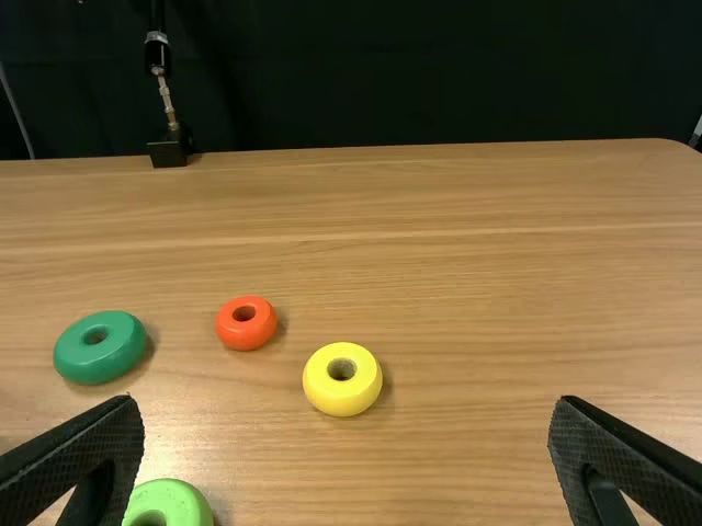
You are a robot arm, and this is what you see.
| point 69,21 observed depth | 562 mm |
| point 347,294 observed depth | 348 mm |
| point 480,480 observed depth | 223 mm |
| point 607,94 observed depth | 613 mm |
| point 19,147 observed depth | 643 mm |
| point 665,121 observed depth | 633 mm |
| point 26,157 camera range | 652 mm |
| Distance (point 19,147, point 480,480) | 765 mm |
